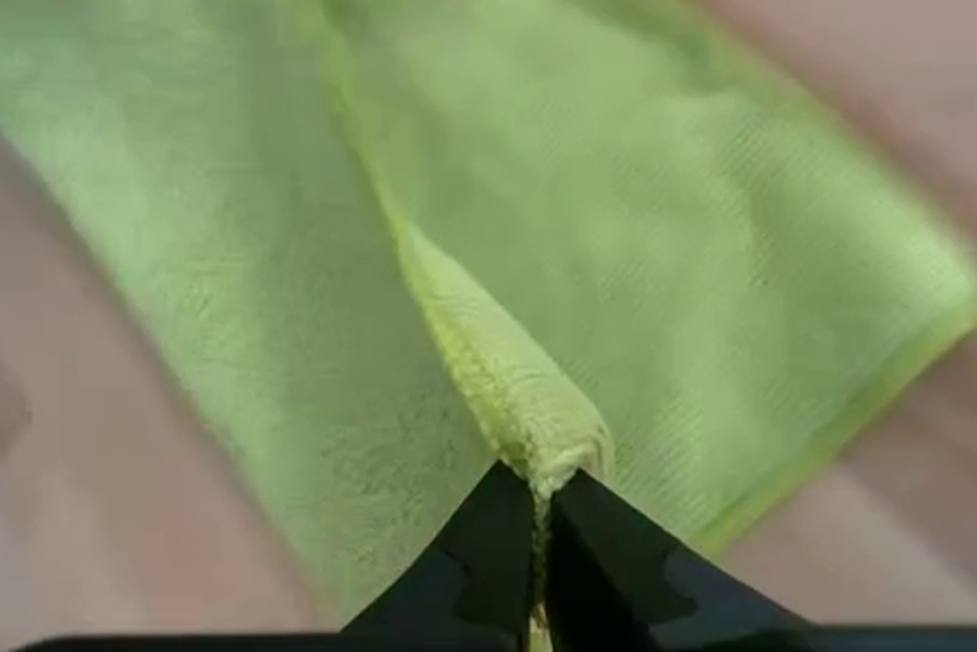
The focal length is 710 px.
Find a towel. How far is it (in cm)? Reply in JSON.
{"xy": [486, 226], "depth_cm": 17.5}
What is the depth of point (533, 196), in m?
0.171
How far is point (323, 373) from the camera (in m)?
0.195
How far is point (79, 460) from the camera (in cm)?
24.3
